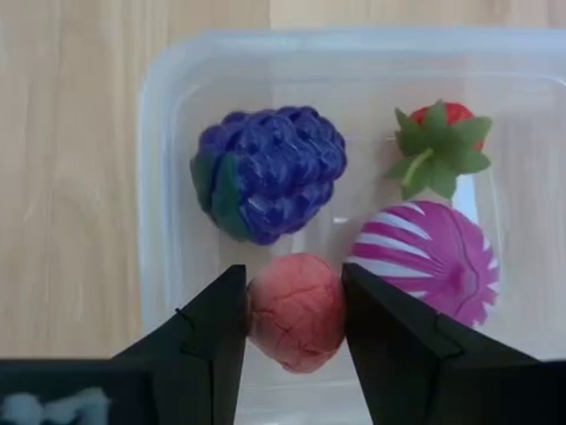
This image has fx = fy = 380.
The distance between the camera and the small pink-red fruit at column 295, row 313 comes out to 9 centimetres.
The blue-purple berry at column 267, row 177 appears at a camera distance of 12 centimetres.
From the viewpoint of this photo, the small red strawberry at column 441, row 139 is 15 centimetres away.
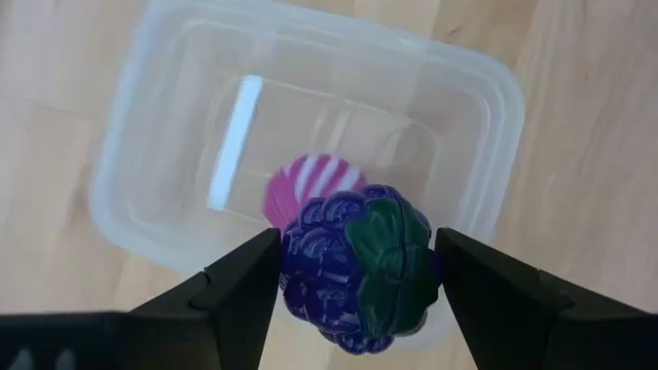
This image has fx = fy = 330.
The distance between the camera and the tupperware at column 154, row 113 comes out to 20 centimetres.
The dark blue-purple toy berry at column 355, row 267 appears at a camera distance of 9 centimetres.
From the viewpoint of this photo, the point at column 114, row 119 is 21 centimetres away.
